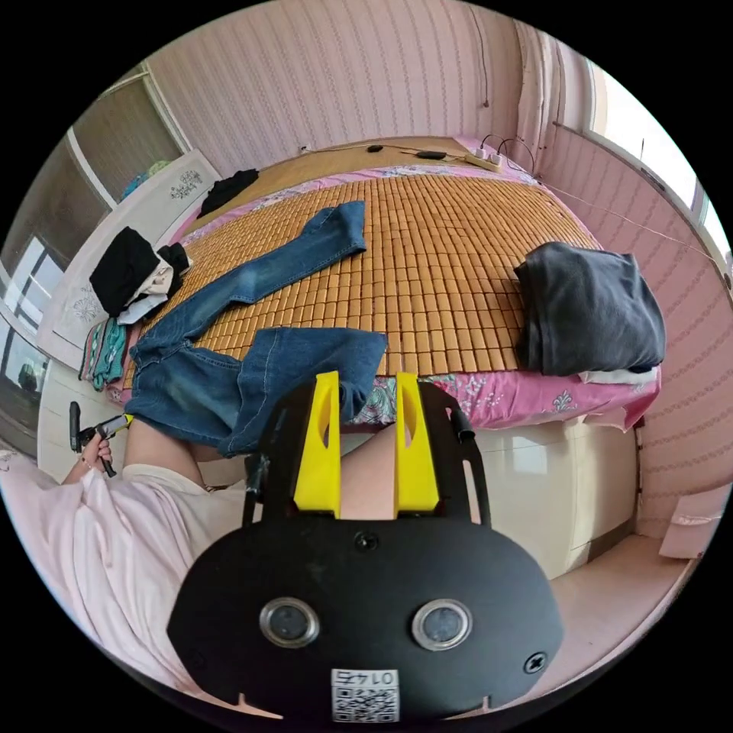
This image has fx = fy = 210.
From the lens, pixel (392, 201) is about 21.0 inches away.
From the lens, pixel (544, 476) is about 24.1 inches away.
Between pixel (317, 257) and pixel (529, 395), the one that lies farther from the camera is pixel (317, 257).
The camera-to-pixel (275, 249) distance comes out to 20.6 inches.
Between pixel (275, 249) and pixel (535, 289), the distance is 25.1 inches.
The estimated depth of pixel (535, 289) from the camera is 10.6 inches.
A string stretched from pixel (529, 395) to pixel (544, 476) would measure 25.5 inches.
